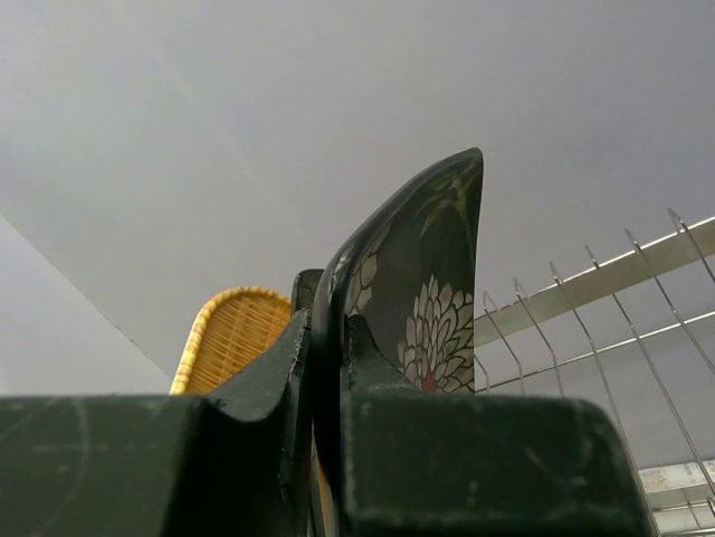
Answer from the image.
1. Is point column 375, row 74 more than 54 centimeters from where the picture was taken? Write 1 for yes and 0 for no.
0
2. the depth at point column 101, row 257, in centimeters? A rough figure will do.
About 64 centimeters.
3. quick check: point column 369, row 101 or point column 66, row 300 closer to cam?
Point column 369, row 101 sits closer.
